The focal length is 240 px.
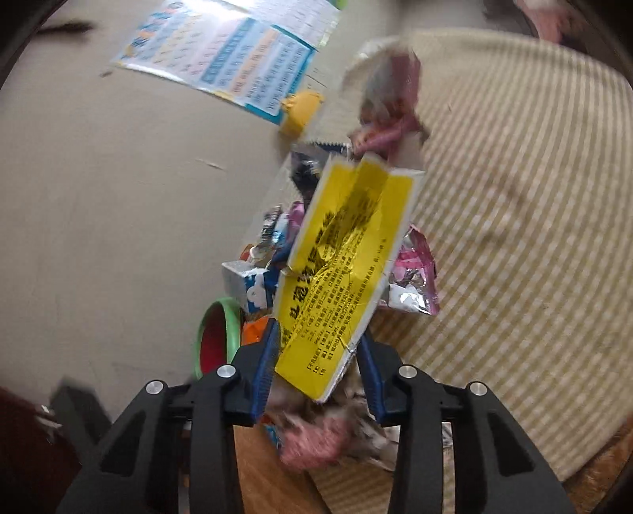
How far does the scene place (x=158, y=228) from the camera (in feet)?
1.62

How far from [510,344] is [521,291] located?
0.03 meters

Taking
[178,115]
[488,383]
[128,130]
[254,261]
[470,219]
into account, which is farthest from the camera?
[178,115]

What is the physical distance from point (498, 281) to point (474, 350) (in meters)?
0.04

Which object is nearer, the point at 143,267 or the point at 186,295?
the point at 143,267

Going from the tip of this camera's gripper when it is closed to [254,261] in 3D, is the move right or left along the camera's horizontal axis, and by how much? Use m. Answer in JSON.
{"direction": "left", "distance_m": 0.078}

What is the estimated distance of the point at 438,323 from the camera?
14.2 centimetres

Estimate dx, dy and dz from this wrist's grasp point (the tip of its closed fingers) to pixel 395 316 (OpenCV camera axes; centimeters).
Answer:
(5.6, 0.0, 4.0)

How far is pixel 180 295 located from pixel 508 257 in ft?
2.13

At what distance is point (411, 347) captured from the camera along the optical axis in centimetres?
15.3

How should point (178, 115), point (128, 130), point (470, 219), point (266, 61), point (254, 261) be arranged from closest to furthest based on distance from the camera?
point (470, 219) < point (254, 261) < point (128, 130) < point (178, 115) < point (266, 61)

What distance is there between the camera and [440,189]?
15.7cm

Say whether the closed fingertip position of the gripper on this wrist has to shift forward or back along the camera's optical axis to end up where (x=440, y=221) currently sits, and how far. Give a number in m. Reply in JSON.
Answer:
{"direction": "forward", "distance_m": 0.025}

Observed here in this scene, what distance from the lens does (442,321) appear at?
139 mm

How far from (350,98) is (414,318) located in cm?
28.1

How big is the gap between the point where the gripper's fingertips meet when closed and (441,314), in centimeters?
8.1

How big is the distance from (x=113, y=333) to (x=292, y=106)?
0.77 m

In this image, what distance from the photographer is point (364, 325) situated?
0.10 meters

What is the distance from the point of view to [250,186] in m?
0.61

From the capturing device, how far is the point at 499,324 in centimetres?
10.9

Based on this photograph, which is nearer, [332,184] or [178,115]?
[332,184]

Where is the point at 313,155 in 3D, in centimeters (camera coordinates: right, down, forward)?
(-0.3, -9.6, 19.6)

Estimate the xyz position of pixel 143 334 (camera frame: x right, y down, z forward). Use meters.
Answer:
(-0.459, 0.180, 0.503)

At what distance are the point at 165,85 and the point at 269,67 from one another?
31.6 centimetres

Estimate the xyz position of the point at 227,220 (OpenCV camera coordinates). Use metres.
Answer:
(-0.233, -0.121, 0.595)

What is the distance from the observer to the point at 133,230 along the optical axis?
17.85 inches

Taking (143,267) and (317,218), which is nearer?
(317,218)
